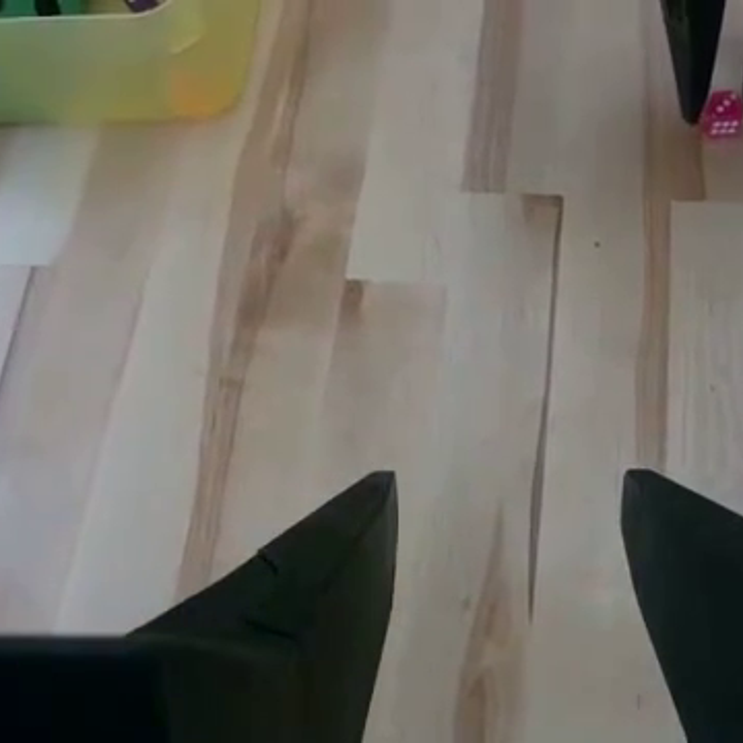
Relative to my fingers, the yellow bin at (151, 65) is on my left.
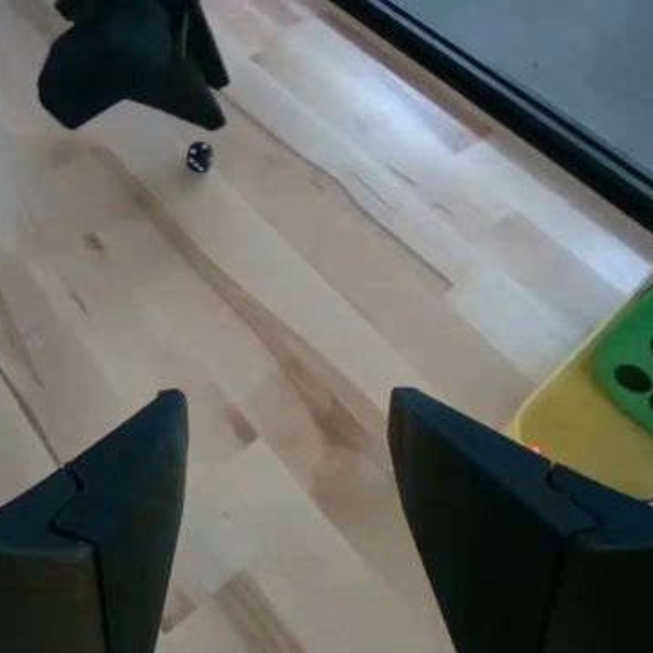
Relative to my fingers, the yellow tray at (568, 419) is on my right.
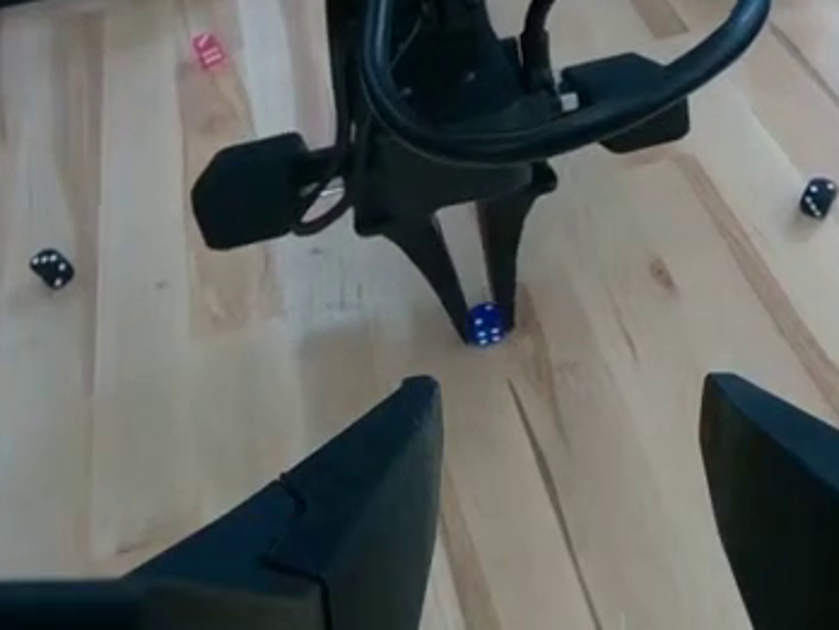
Relative to my fingers, the blue die is on my left.
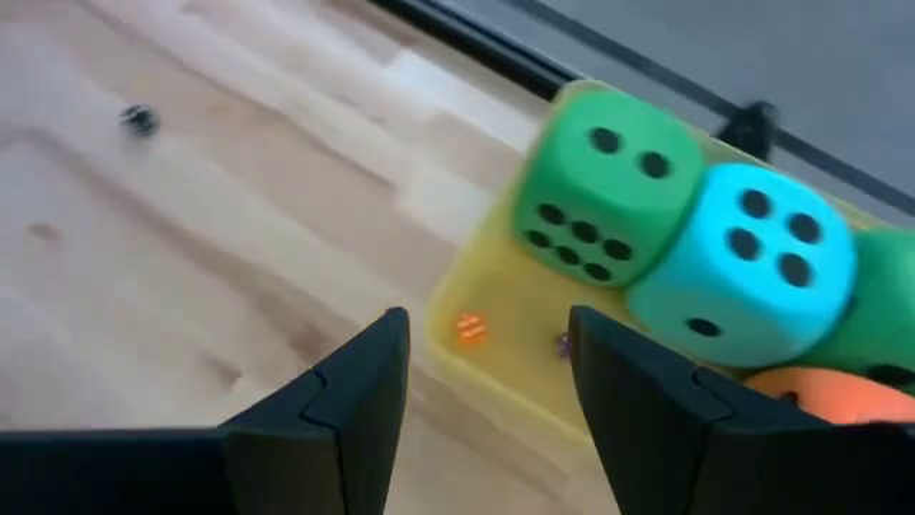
Relative to my fingers, the small blue die is on my right.
